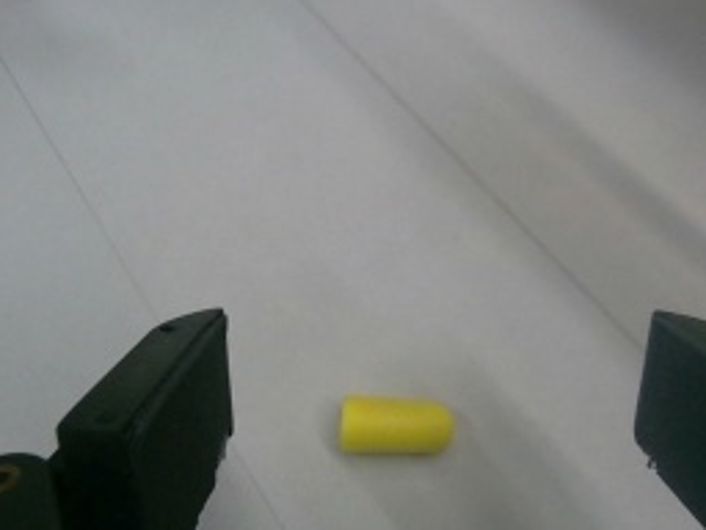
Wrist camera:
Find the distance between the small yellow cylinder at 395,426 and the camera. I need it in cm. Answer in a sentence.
By my estimate, the small yellow cylinder at 395,426 is 12.9 centimeters from the camera.
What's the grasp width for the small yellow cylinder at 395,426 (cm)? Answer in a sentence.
A gripper closing on the small yellow cylinder at 395,426 needs an opening of about 1.2 centimeters.
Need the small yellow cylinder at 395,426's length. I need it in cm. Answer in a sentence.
The longest side of the small yellow cylinder at 395,426 is approximately 2.5 centimeters.
